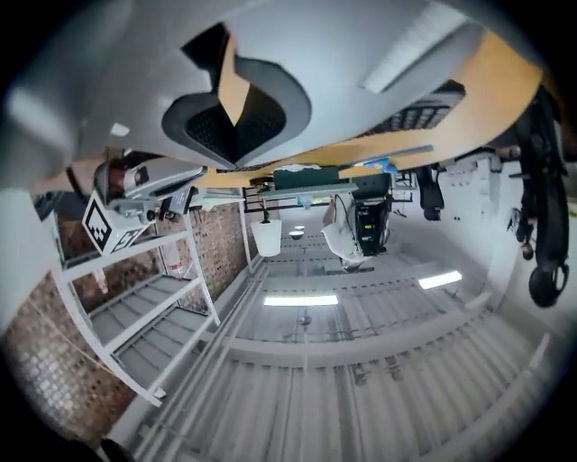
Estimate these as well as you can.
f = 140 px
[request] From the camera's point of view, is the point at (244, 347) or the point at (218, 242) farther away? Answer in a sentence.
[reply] Given the point at (218, 242) and the point at (244, 347), the farther one from the lens is the point at (218, 242).
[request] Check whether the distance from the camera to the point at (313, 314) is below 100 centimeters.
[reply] no
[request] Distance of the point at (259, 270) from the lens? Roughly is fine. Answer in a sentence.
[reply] The distance from the camera to the point at (259, 270) comes out to 357 centimeters.
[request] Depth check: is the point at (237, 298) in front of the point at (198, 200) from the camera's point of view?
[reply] no
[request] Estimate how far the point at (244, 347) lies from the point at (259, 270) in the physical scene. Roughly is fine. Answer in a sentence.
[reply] The Euclidean distance from the point at (259, 270) to the point at (244, 347) measures 218 centimeters.
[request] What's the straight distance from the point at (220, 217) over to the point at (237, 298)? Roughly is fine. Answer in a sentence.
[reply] Measured in 3D, the distance from the point at (220, 217) to the point at (237, 298) is 178 centimeters.
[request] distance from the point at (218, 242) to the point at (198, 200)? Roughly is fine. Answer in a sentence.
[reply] The point at (218, 242) and the point at (198, 200) sit about 155 centimeters from each other.
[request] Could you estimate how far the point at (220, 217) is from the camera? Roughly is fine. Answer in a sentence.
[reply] From the viewpoint of this photo, the point at (220, 217) is 258 centimeters away.
